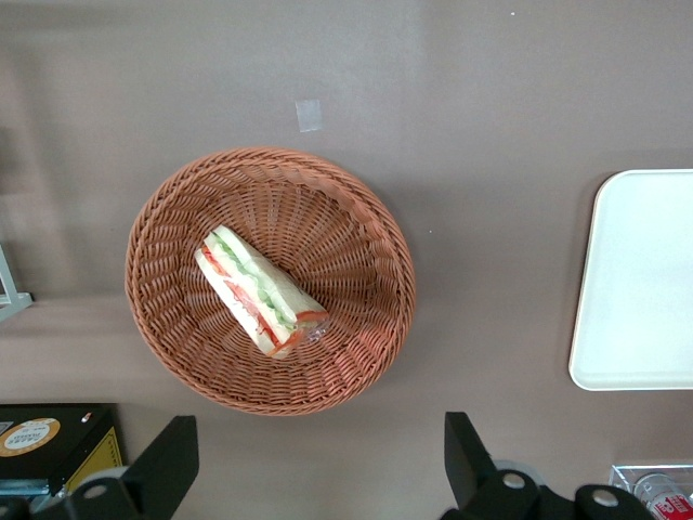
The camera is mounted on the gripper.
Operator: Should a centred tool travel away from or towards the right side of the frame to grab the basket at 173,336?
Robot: away from
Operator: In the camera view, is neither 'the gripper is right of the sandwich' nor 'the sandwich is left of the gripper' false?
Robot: yes
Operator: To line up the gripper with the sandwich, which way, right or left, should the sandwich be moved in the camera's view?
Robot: right
